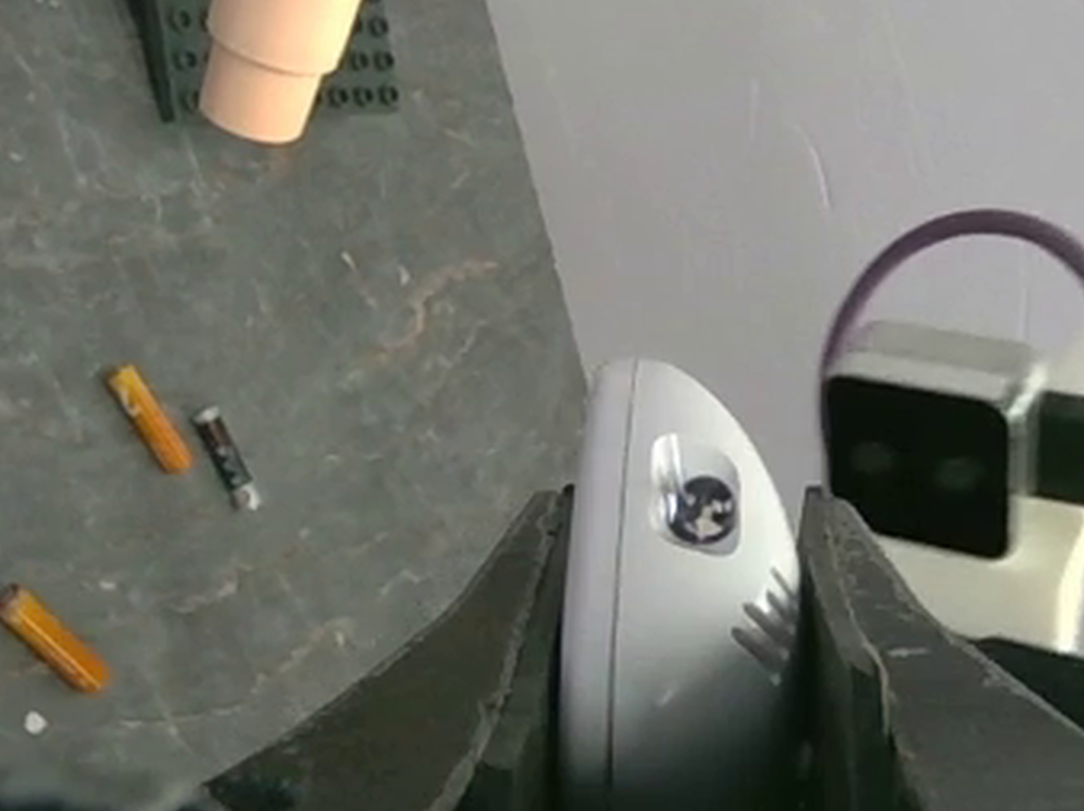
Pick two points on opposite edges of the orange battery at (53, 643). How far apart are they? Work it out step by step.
Actual size ≈ 4.4 cm
Opposite edges: (1, 591), (99, 688)
Size in pixels = sqrt((99 - 1)^2 + (688 - 591)^2) = 138 px
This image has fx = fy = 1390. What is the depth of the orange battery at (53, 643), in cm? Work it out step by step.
Distance = focal length * actual size / size in pixels = 1390 * 4.4 / 138 = 44.3 cm
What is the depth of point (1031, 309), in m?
0.84
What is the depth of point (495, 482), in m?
0.73
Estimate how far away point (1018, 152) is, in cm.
84.9
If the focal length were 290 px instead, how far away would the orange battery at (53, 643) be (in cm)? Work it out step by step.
Distance = focal length * actual size / size in pixels = 290 * 4.4 / 138 = 9.2 cm
